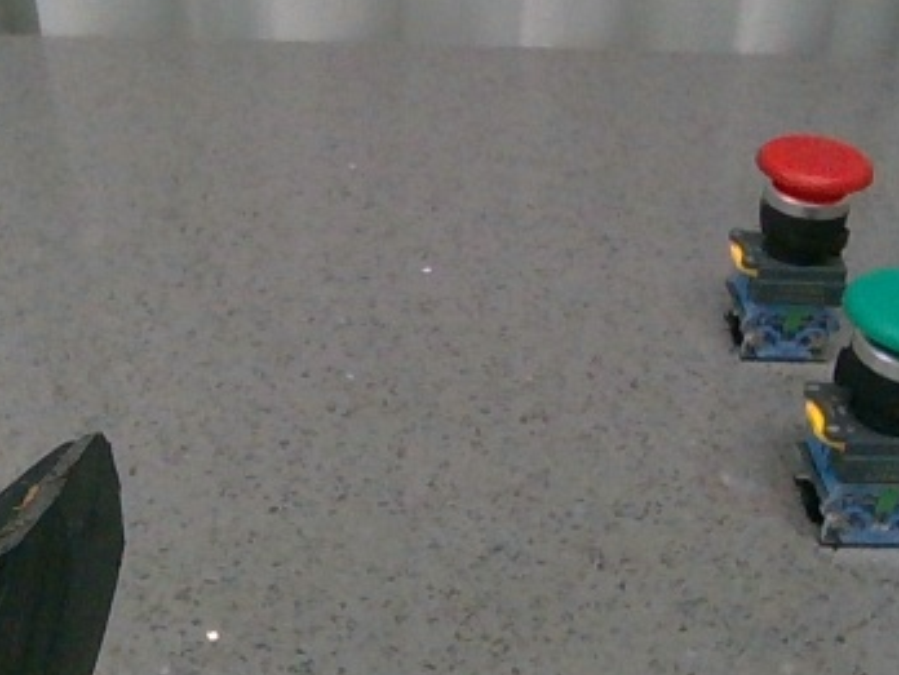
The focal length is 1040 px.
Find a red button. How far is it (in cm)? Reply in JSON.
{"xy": [812, 169], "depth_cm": 34.1}
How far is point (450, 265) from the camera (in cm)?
43.2
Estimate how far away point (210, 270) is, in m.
0.425
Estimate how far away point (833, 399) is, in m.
0.288
